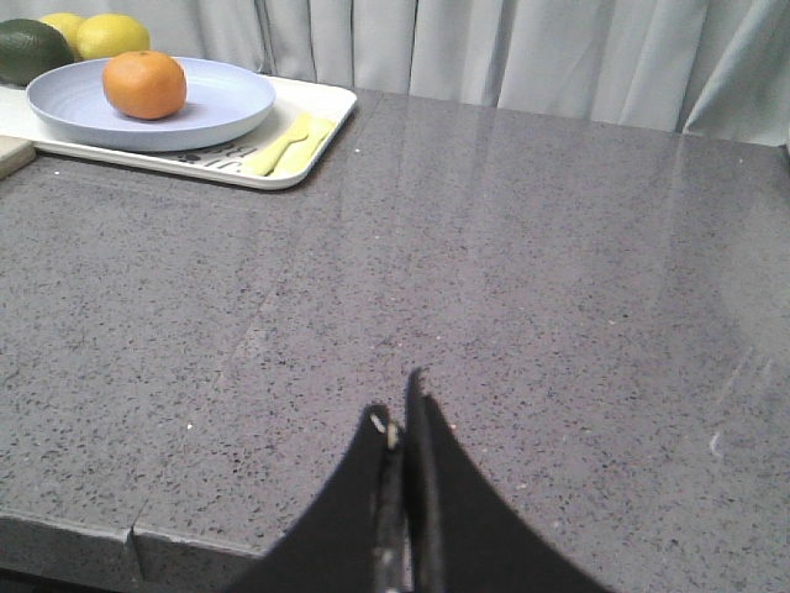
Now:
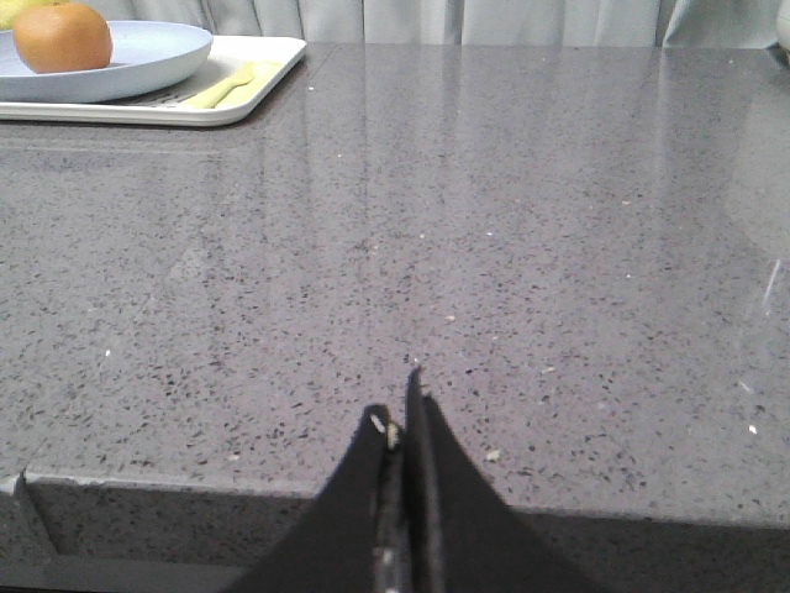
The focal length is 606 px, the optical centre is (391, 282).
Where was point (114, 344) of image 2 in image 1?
[193, 418]
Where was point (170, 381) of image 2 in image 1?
[236, 459]
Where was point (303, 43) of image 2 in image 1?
[354, 97]
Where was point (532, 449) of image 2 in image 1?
hidden
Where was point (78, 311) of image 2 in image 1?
[165, 383]
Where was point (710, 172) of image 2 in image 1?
[691, 296]
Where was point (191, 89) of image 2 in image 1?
[253, 141]
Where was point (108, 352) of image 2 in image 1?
[189, 426]
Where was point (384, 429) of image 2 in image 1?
on the gripper
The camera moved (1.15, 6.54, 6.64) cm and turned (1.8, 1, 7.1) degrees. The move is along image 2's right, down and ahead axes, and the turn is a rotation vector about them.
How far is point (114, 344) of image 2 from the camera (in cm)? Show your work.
In image 1: (193, 418)
Lens distortion: small
Corrected for the turn = (193, 418) rotated by (-1.8, -1, -7.1) degrees = (199, 463)
Disparity in y = 463 - 344 = 119 px
Pixels from centre = 463 - 282 = 181 px
Depth = (focal length * move down - pixels from centre * move ahead) / disparity = (606 * 6.54 - 181 * 6.64) / 119 = (3963.24 - 1201.84) / 119 = 2761.4 / 119 = 23.2 cm
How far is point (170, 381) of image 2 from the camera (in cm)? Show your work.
In image 1: (236, 459)
Lens distortion: small
Corrected for the turn = (236, 459) rotated by (-1.8, -1, -7.1) degrees = (248, 499)
Disparity in y = 499 - 381 = 118 px
Pixels from centre = 499 - 282 = 217 px
Depth = (focal length * move down - pixels from centre * move ahead) / disparity = (606 * 6.54 - 217 * 6.64) / 118 = (3963.24 - 1440.88) / 118 = 2522.36 / 118 = 21.4 cm
